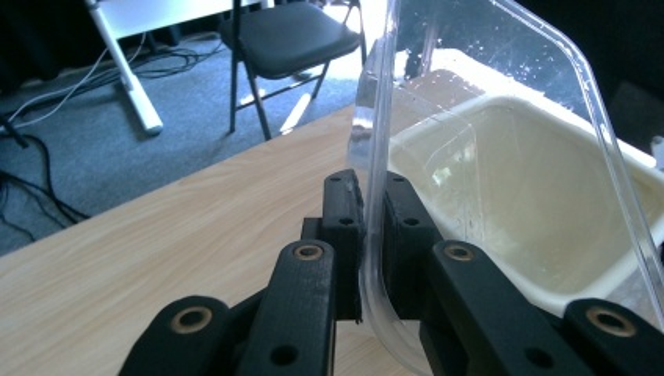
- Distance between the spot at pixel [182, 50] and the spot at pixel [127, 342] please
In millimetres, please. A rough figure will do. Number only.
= 1927
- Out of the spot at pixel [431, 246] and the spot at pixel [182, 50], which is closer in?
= spot at pixel [431, 246]
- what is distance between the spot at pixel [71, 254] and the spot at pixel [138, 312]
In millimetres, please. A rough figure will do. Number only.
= 112
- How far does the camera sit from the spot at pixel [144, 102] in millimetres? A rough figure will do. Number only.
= 1496
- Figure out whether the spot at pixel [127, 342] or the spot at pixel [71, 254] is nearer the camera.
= spot at pixel [127, 342]
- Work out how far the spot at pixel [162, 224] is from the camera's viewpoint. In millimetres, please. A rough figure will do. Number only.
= 380
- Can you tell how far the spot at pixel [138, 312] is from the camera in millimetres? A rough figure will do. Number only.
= 315
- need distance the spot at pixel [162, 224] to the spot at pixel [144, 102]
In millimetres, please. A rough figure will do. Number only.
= 1352
